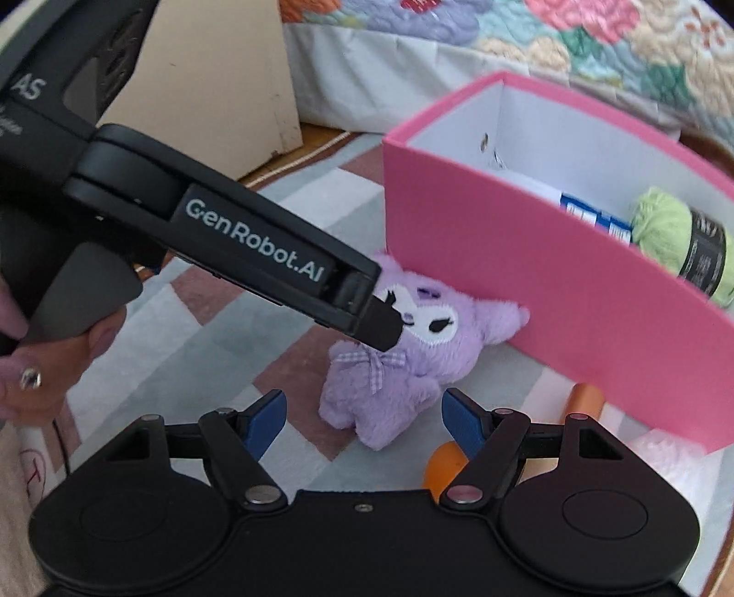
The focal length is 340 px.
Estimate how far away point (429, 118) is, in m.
0.178
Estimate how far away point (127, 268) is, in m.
0.090
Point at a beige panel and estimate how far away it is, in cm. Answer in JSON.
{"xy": [220, 92], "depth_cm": 25.8}
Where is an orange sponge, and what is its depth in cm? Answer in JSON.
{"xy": [440, 469], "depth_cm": 14.3}
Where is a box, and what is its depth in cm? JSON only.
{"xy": [550, 284], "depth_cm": 15.0}
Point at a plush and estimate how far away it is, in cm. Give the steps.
Location: (403, 367)
Edges: (374, 450), (451, 287)
Span in the image = √((451 - 374)² + (450 - 287)²) = 180 px
Real span ≈ 9.9 cm
Depth = focal length × real span / span in the image = 340 × 9.9 / 180 = 18.7 cm
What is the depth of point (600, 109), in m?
0.200
